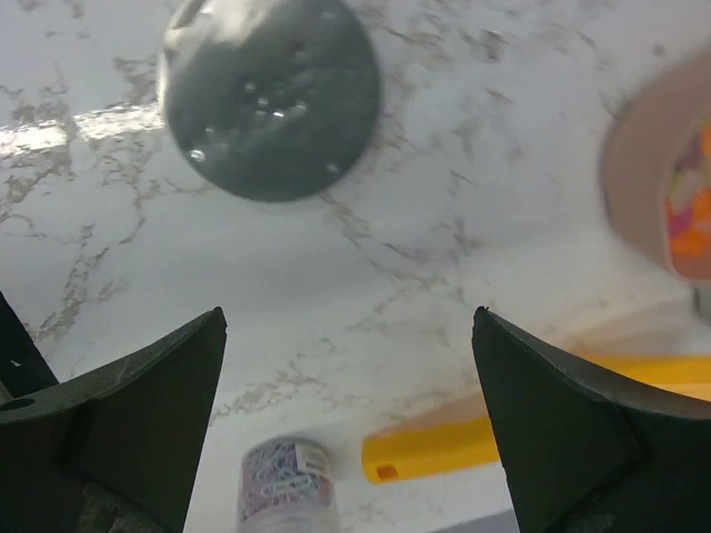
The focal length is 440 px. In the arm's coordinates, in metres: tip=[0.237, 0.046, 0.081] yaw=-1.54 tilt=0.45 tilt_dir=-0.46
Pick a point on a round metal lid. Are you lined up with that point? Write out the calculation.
Round metal lid: at (270, 82)
Spot straight below the gripper: (316, 246)
Error right in the picture ≈ -0.016 m
Error up in the picture ≈ 0.075 m
Picture right, in the arm's axes = (cos(yaw), sin(yaw)) = (cos(-1.54), sin(-1.54)) = (0.031, -1.000)
Picture up, in the arm's axes = (-sin(yaw), cos(yaw)) = (1.000, 0.031)
Move = error right × picture right + error up × picture up = -0.016 × (0.031, -1.000) + 0.075 × (1.000, 0.031) = (0.075, 0.018) m
Goal = tip + move = (0.237, 0.046) + (0.075, 0.018) = (0.312, 0.064) m
Distance to move = √(0.075² + 0.018²) = 0.077 m
Lined up (within 0.02 m)? 0.077 ≥ 0.02, so no
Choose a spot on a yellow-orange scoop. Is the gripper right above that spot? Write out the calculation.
Yellow-orange scoop: at (442, 449)
Spot straight below the gripper: (316, 246)
Error right in the picture ≈ 0.068 m
Error up in the picture ≈ -0.134 m
Picture right, in the arm's axes = (cos(yaw), sin(yaw)) = (cos(-1.54), sin(-1.54)) = (0.031, -1.000)
Picture up, in the arm's axes = (-sin(yaw), cos(yaw)) = (1.000, 0.031)
Move = error right × picture right + error up × picture up = 0.068 × (0.031, -1.000) + (-0.134) × (1.000, 0.031) = (-0.132, -0.072) m
Goal = tip + move = (0.237, 0.046) + (-0.132, -0.072) = (0.105, -0.026) m
Distance to move = √((-0.132)² + (-0.072)²) = 0.150 m
Lined up (within 0.02 m)? 0.150 ≥ 0.02, so no
